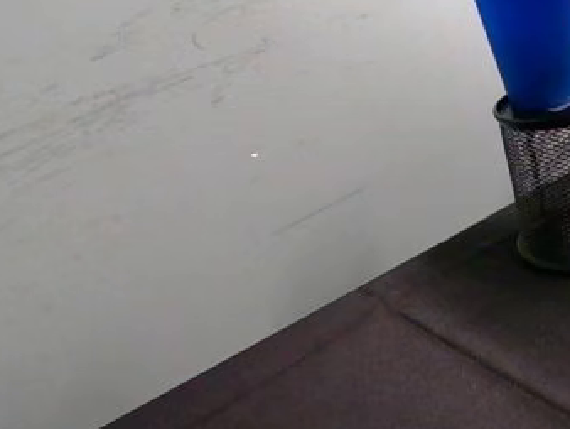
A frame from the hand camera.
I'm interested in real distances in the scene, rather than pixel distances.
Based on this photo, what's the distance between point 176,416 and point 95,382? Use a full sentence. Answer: Measured point to point, point 176,416 and point 95,382 are 325 millimetres apart.
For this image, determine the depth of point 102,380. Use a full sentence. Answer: Point 102,380 lies at roughly 692 millimetres from the camera.
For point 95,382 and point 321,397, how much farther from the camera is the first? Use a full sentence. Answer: The depth gap between point 321,397 and the farther point 95,382 is 319 millimetres.
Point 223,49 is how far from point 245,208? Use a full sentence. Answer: Point 245,208 and point 223,49 are 162 millimetres apart.
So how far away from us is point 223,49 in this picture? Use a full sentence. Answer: The camera is separated from point 223,49 by 657 millimetres.
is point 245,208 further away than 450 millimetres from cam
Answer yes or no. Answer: Yes
